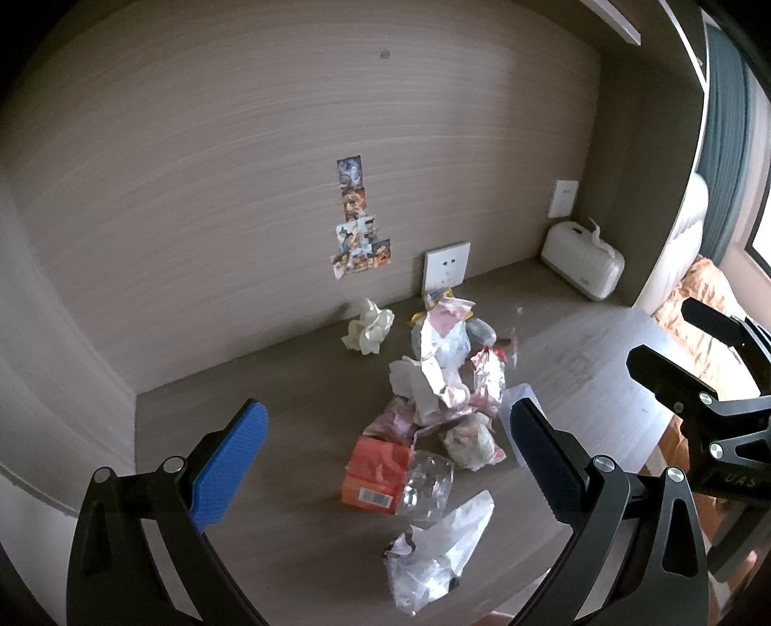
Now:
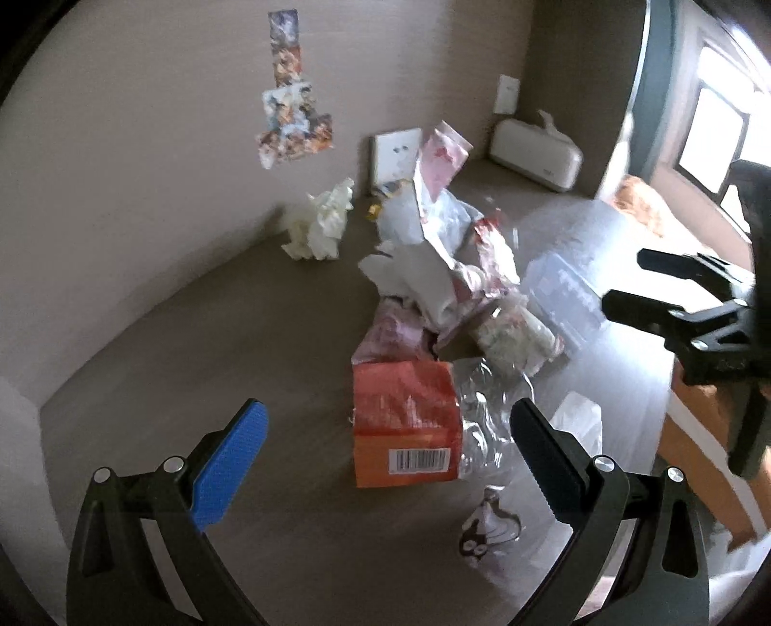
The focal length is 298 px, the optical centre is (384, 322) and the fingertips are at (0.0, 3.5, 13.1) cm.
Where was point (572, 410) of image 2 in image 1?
[471, 508]
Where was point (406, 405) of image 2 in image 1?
[377, 467]
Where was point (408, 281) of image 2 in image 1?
[412, 389]
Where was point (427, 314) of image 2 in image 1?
[417, 414]
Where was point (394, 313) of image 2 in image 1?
[397, 409]
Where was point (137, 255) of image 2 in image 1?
[235, 323]
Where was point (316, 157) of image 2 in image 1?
[377, 270]
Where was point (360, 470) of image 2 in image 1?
[344, 493]
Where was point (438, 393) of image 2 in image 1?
[398, 466]
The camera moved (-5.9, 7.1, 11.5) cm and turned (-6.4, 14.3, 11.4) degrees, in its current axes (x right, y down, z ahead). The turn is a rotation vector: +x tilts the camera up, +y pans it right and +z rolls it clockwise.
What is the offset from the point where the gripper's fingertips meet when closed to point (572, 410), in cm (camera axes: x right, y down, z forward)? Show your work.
Match in image 1: (471, 508)
Lens distortion: significant, but it mostly cancels in the depth
Corrected for the turn = (471, 508) rotated by (6.4, -14.3, -11.4) degrees = (420, 445)
Parallax in x = 420 - 572 = -152 px
Pixels from centre = 420 - 384 = 36 px
Depth = (focal length · move right - pixels from centre · move ahead) / parallax = (298 · (-5.9) - 36 · 11.5) / (-152) = (-1758.2 - 414) / (-152) = -2172.2 / (-152) = 14.3 cm
Right of the camera ≈ 10.9 cm
Down from the camera ≈ 5.1 cm
From the fingertips = (right, down, depth) - fingertips = (10.9, 5.1, 14.3) - (0.0, 3.5, 13.1) = (10.9, 1.6, 1.2) cm
If I closed now, would that point be between the fingertips? no
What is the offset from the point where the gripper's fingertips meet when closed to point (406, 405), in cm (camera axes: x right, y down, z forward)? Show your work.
Match in image 1: (377, 467)
Lens distortion: small
Corrected for the turn = (377, 467) rotated by (6.4, -14.3, -11.4) degrees = (329, 437)
Parallax in x = 329 - 406 = -77 px
Pixels from centre = 329 - 384 = -55 px
Depth = (focal length · move right - pixels from centre · move ahead) / parallax = (298 · (-5.9) - (-55) · 11.5) / (-77) = (-1758.2 - (-632.5)) / (-77) = -1125.7 / (-77) = 14.6 cm
Right of the camera = (x - centre x) · depth / focal length = (406 - 384) · 14.6 / 298 = 1.1 cm
Down from the camera = (y - centre y) · depth / focal length = (405 - 322) · 14.6 / 298 = 4.1 cm
From the fingertips = (right, down, depth) - fingertips = (1.1, 4.1, 14.6) - (0.0, 3.5, 13.1) = (1.1, 0.6, 1.5) cm
If I closed now, would that point be between the fingertips? maybe
